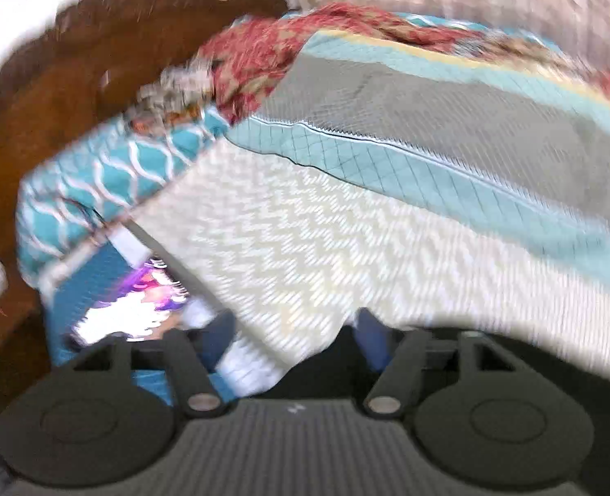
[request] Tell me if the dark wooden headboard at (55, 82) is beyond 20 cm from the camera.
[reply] Yes
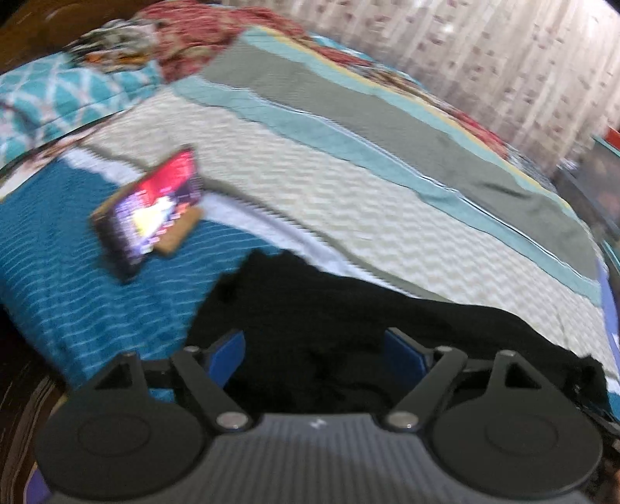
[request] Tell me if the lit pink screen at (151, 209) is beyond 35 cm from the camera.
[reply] No
